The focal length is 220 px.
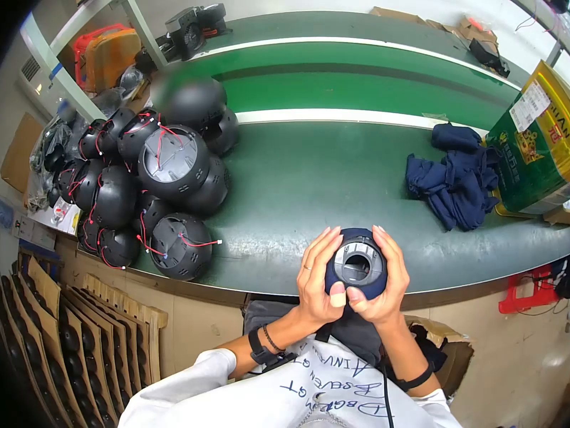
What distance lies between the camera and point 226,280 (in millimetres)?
420

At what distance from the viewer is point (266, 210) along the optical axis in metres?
0.448

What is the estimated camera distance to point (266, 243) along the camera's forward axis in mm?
426

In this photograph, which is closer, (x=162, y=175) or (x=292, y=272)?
(x=162, y=175)

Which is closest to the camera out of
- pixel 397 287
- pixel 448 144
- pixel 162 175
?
pixel 397 287

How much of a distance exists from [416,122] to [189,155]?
53.7 centimetres

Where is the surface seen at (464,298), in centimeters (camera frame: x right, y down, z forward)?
(123.8, 61.7, 106.3)

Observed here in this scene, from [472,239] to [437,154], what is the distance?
0.734 ft

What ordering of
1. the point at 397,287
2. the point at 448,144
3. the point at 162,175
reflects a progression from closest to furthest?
1. the point at 397,287
2. the point at 162,175
3. the point at 448,144

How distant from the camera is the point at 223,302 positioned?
1188mm

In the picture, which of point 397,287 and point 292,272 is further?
point 292,272

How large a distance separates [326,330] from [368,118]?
0.540 m

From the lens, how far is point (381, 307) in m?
0.275

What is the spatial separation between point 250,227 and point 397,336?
345 millimetres

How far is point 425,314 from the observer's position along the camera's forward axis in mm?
961

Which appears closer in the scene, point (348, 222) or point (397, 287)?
point (397, 287)

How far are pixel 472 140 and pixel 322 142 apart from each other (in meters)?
0.378

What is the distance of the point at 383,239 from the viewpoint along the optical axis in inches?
11.75

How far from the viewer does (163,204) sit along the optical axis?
0.390m

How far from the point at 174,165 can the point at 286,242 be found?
0.820 ft

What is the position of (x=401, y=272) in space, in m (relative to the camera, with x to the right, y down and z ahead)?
(0.166, 0.086, 0.276)

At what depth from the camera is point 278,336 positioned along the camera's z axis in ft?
1.082

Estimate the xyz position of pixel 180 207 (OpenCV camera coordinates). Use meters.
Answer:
(-0.210, -0.011, 0.404)
